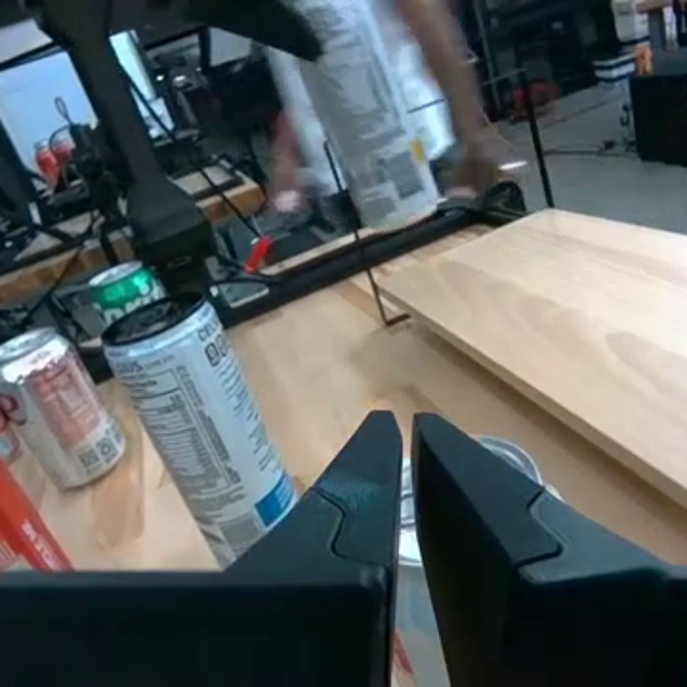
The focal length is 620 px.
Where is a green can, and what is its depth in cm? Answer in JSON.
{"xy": [124, 287], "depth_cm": 64.2}
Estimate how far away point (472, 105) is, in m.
0.402
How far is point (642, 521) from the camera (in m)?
0.279
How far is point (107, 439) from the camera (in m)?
0.549
